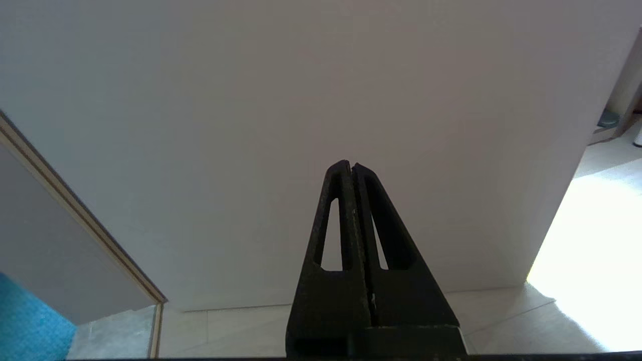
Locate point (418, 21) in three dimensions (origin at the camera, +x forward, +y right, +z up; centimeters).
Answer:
(41.2, 12.1, 21.1)

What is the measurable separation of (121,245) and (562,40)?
0.896m

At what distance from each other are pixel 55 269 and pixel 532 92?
1.110m

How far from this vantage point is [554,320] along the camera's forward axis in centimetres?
78.1

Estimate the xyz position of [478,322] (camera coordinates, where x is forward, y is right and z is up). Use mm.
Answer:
(794, 380, -328)

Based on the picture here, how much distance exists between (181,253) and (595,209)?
1.183m

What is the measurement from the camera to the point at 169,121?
0.514 metres

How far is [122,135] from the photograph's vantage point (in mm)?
533

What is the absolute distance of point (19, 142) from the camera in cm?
54.6

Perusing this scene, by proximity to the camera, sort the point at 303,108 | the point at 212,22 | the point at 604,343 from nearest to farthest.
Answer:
the point at 212,22 < the point at 303,108 < the point at 604,343

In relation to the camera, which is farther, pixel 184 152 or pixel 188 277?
pixel 188 277

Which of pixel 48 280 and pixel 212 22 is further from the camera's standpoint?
pixel 48 280

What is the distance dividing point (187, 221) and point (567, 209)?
3.540ft

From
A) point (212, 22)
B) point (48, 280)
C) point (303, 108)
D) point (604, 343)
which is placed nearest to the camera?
point (212, 22)

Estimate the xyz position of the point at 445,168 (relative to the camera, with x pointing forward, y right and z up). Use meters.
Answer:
(0.570, 0.214, 0.033)

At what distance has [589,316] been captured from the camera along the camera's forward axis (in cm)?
78.0

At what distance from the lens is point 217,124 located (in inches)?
20.35

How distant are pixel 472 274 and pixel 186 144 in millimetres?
697

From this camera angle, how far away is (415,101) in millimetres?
486

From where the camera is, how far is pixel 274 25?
0.416 meters

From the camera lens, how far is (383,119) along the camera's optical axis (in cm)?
50.7

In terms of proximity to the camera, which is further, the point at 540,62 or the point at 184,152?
the point at 184,152

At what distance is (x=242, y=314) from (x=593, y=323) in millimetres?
879
